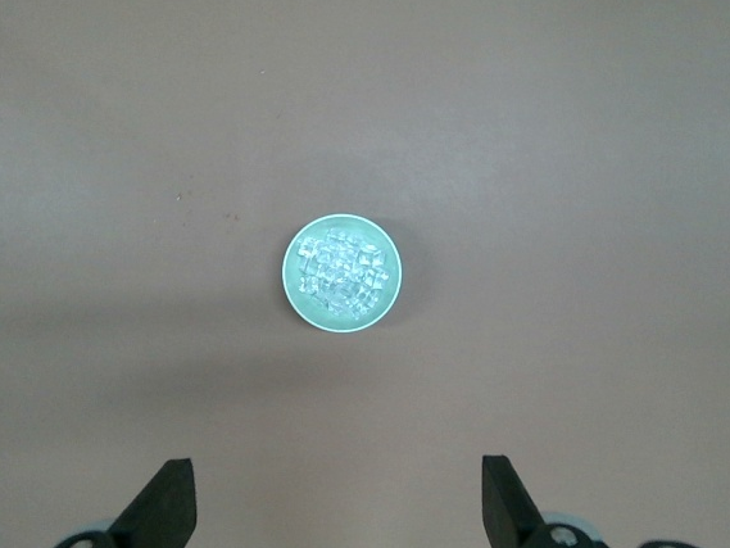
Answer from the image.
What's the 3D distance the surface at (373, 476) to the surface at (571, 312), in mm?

332 mm

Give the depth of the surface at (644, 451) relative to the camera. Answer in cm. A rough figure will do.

65 cm

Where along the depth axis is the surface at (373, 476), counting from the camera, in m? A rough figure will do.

0.64 m

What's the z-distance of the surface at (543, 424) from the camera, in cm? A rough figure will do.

64 cm

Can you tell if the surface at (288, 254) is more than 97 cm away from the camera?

No

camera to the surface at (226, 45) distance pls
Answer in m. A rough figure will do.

0.58 m

